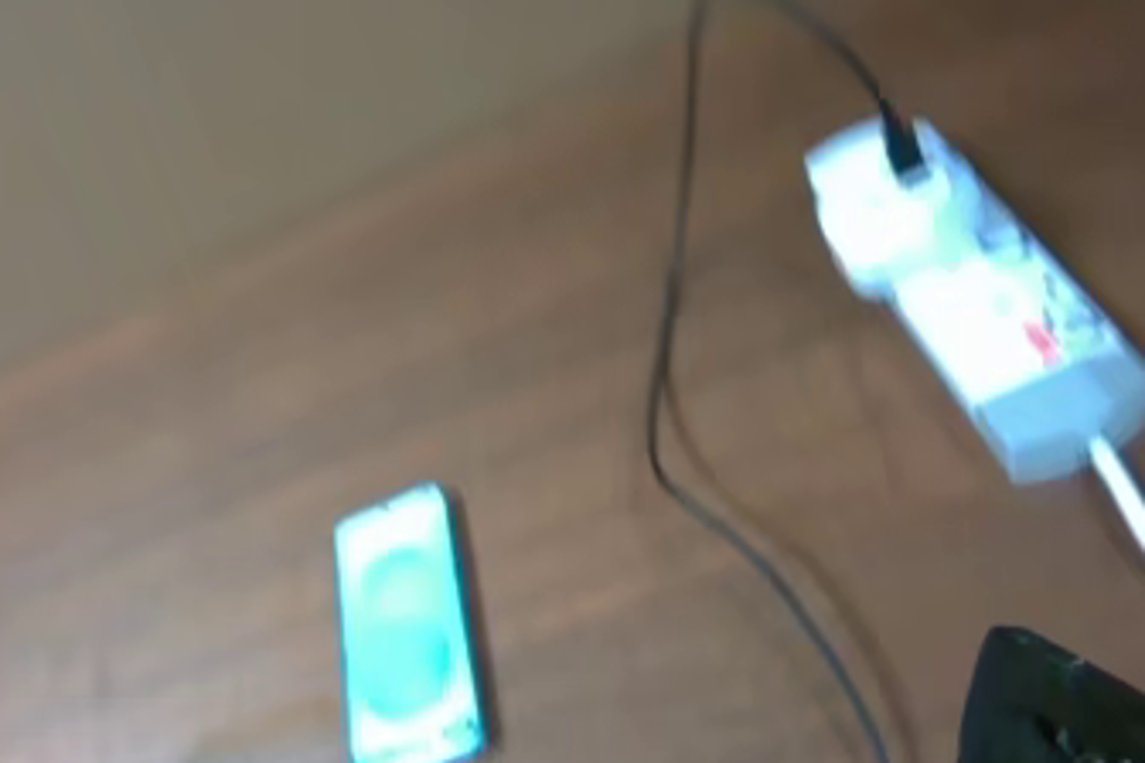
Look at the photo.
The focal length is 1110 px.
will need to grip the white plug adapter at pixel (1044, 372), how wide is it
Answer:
Around 7.1cm across.
